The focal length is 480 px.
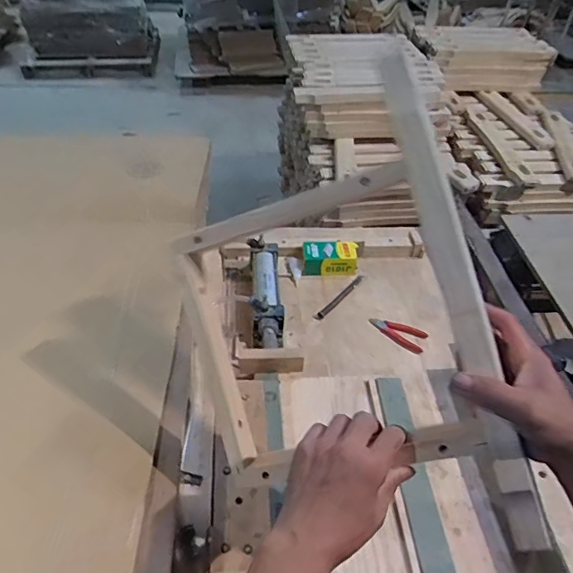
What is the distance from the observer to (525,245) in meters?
0.938

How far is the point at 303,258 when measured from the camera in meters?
1.074

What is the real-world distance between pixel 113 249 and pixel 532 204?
4.106 feet

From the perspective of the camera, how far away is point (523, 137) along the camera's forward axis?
1.618 meters

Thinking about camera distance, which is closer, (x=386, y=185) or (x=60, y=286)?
(x=386, y=185)

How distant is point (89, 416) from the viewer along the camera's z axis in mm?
640

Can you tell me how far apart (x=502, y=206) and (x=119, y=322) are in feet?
3.974

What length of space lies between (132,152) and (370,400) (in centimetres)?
76.2

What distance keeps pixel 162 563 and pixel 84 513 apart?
109mm

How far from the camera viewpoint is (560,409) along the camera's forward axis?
1.404 ft

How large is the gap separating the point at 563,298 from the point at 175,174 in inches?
31.85

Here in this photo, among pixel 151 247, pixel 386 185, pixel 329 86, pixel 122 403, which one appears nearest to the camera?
pixel 386 185

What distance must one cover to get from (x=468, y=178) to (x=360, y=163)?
0.362 m

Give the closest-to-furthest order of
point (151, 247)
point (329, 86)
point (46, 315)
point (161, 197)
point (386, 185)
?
point (386, 185) → point (46, 315) → point (151, 247) → point (161, 197) → point (329, 86)

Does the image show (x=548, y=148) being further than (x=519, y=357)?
Yes

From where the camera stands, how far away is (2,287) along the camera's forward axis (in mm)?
769

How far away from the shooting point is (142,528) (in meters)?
0.542

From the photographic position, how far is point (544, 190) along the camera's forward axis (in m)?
1.439

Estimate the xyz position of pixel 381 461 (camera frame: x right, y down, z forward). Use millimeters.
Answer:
(85, 157, 427)

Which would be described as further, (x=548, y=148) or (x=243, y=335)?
(x=548, y=148)

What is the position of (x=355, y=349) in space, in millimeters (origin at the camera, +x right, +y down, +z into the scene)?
(138, 125, 952)

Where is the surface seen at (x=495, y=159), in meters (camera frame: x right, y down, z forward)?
(0.674, -0.410, 1.533)

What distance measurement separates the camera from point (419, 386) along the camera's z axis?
2.901 ft
